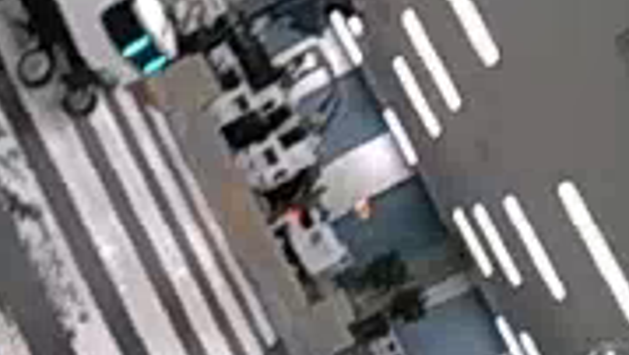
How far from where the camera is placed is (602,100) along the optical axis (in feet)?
16.720

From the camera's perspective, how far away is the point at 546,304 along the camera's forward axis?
9.651 meters

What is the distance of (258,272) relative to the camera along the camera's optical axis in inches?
289.45

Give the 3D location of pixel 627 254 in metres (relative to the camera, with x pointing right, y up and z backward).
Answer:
(2.281, -0.598, -6.101)

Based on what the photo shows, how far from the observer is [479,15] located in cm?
661.0

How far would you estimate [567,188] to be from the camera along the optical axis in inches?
262.47

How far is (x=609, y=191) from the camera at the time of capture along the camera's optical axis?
225.99 inches

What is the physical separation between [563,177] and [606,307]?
1549mm

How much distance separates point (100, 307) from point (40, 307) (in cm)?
53.4

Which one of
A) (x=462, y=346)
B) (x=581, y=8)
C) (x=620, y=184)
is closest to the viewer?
(x=581, y=8)

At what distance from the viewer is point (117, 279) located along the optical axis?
11.000ft

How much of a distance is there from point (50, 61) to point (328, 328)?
464.5 cm

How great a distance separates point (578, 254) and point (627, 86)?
3.035 meters

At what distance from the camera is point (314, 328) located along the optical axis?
739.8 centimetres

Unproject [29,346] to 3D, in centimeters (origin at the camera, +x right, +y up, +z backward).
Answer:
(-88.5, -52.4, -223.0)

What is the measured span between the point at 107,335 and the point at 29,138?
94.8 cm

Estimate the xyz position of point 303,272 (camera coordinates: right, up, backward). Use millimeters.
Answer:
(-165, -1223, -9800)

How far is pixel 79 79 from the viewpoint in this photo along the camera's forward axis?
12.249ft

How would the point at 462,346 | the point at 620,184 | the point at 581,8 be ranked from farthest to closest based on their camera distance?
1. the point at 462,346
2. the point at 620,184
3. the point at 581,8

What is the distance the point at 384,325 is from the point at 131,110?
28.145ft

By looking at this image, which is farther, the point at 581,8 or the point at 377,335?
the point at 377,335
